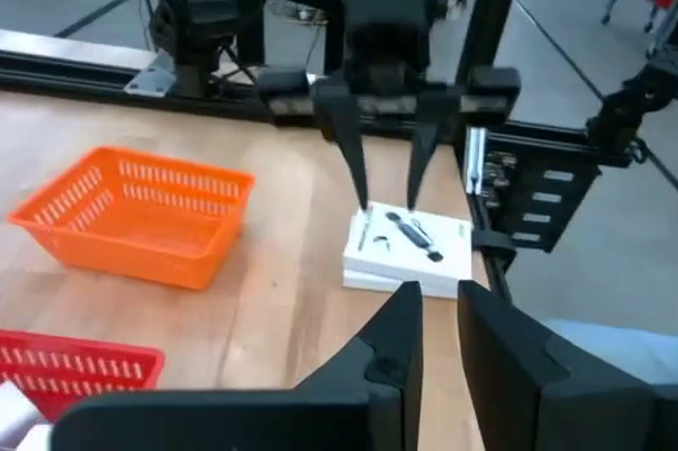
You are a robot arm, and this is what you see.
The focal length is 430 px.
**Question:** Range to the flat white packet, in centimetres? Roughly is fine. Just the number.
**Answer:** 39

